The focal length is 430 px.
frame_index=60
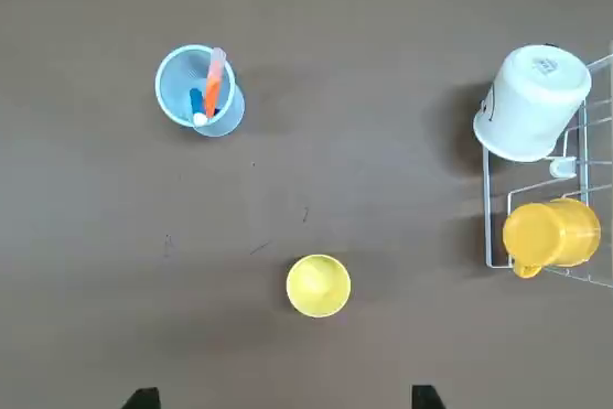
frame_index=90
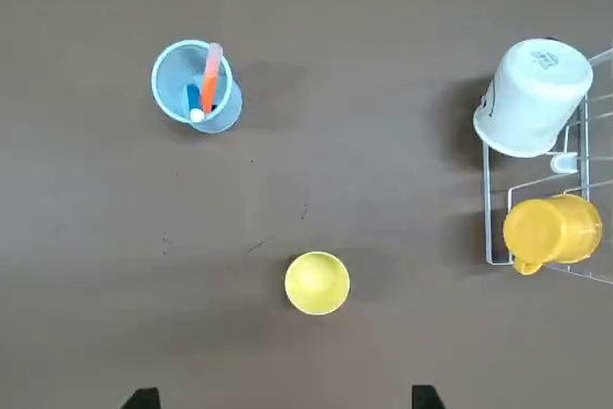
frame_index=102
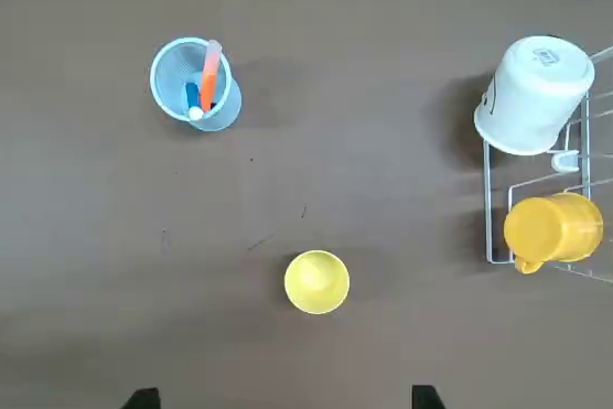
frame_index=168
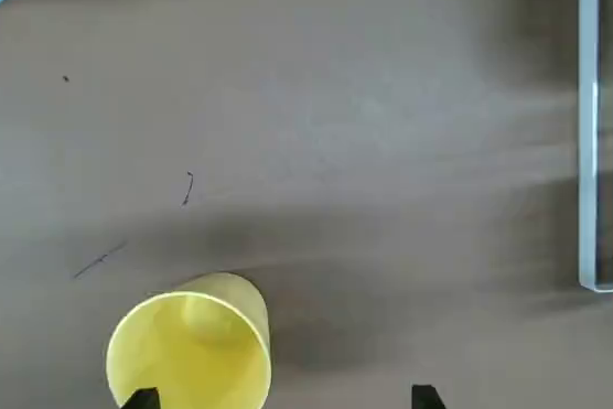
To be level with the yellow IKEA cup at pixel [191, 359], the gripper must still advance 9cm.
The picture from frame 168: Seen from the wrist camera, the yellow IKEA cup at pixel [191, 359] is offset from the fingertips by 6cm left.
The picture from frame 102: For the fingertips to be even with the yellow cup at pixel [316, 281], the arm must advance 40cm.
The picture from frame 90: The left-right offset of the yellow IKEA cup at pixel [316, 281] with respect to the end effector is 1cm right.
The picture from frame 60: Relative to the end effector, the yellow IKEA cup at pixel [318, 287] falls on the right.
